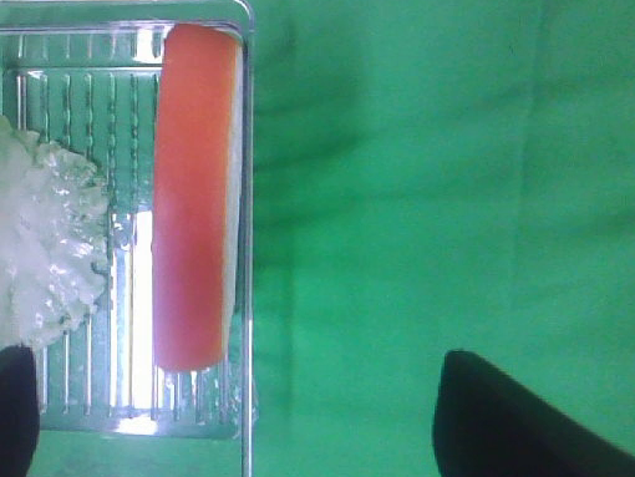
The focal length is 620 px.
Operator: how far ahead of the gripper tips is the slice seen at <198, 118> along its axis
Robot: 0.062 meters
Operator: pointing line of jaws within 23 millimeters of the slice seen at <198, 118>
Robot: No
